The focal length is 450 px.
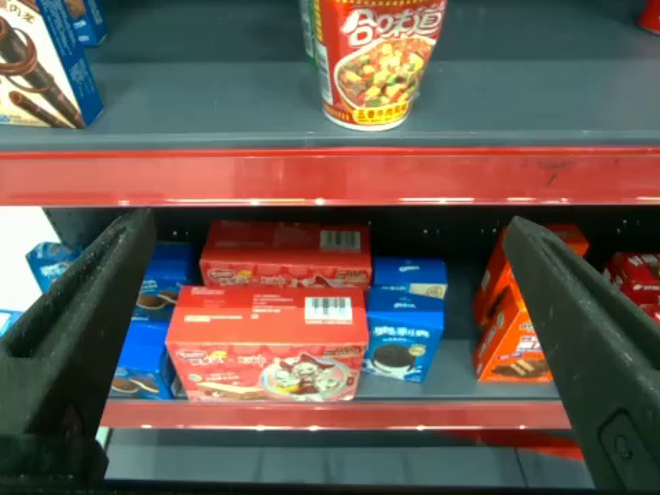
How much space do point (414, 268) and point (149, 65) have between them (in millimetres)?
392

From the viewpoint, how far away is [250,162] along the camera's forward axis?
0.328 meters

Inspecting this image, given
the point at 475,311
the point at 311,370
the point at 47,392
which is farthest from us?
the point at 475,311

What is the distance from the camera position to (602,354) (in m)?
0.091

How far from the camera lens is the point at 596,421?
93 mm

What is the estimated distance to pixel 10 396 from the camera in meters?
0.067

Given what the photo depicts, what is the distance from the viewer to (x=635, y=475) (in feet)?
0.271

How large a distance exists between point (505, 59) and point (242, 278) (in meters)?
0.381

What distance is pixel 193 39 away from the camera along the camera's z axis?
0.438 m

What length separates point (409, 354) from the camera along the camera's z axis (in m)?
0.590

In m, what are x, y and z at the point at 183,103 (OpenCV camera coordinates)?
(-0.119, -0.115, 0.357)

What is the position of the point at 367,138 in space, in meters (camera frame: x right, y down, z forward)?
(0.025, -0.078, 0.330)

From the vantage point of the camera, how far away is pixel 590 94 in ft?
1.268

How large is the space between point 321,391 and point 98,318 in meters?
0.518

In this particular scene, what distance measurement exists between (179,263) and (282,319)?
18.5 cm

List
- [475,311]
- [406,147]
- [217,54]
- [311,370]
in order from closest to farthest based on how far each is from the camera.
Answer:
[406,147] → [217,54] → [311,370] → [475,311]

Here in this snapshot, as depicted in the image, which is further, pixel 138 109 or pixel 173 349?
pixel 173 349

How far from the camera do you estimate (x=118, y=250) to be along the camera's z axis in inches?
4.03

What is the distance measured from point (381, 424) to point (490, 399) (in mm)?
151

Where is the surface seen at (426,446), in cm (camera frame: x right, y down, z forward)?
(18.8, 39.6, 91.4)

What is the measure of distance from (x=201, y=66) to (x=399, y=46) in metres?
0.192

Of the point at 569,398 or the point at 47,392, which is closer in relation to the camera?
the point at 47,392
